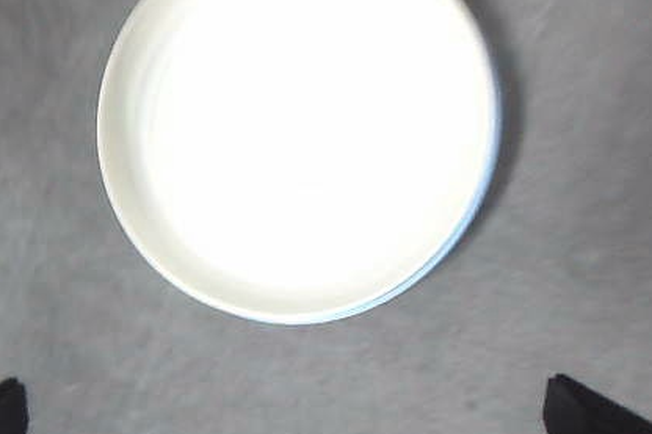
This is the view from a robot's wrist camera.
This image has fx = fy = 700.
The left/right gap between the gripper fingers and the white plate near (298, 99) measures 0.007 m right.
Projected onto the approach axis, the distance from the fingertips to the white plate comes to 0.276 m.
